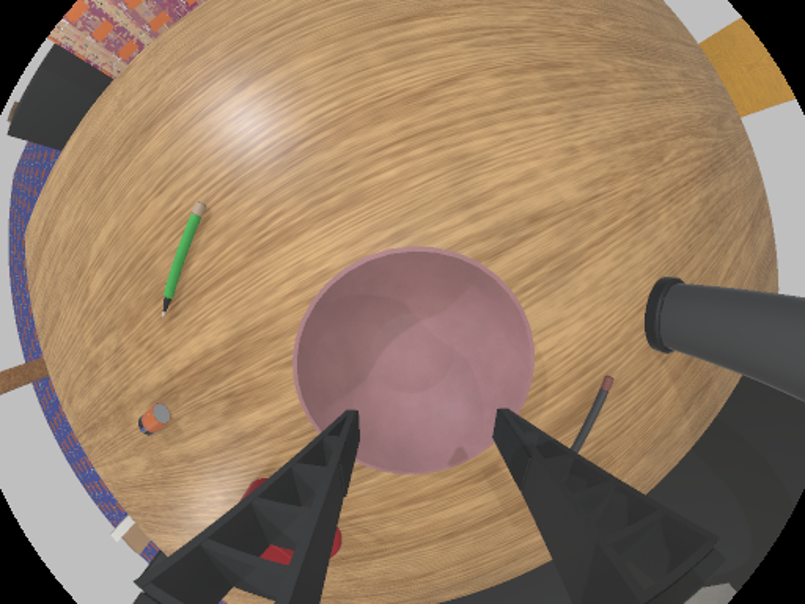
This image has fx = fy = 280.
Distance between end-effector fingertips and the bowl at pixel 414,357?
~11.3 cm

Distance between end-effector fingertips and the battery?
~30.3 cm

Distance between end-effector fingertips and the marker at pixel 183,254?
~25.0 cm

